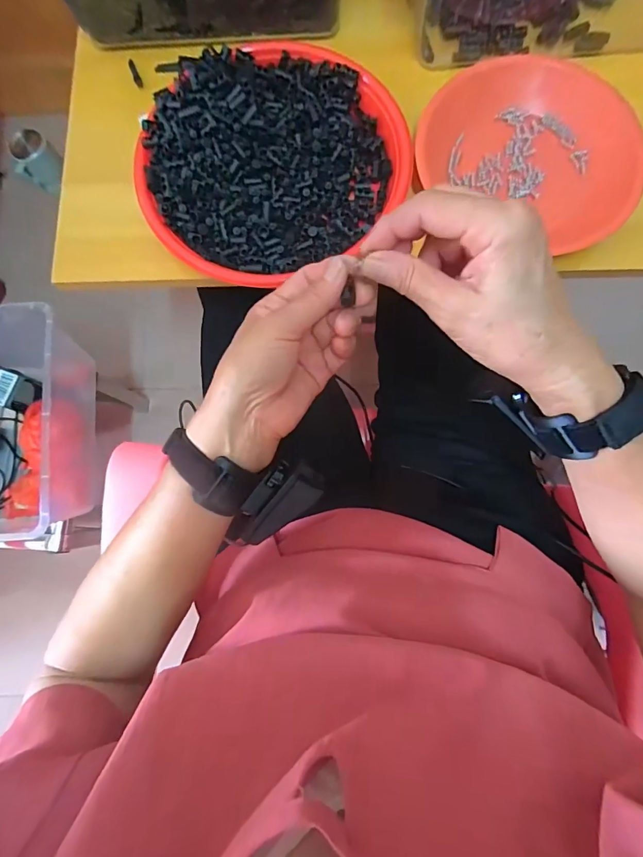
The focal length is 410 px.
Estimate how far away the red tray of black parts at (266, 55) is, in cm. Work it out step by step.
Edges: (157, 239), (381, 84)
Actual size ≈ 24.4 cm
Apparent size = √((381 - 157)² + (239 - 84)²) = 272 px
Depth = focal length × actual size / apparent size = 410 × 24.4 / 272 = 36.8 cm
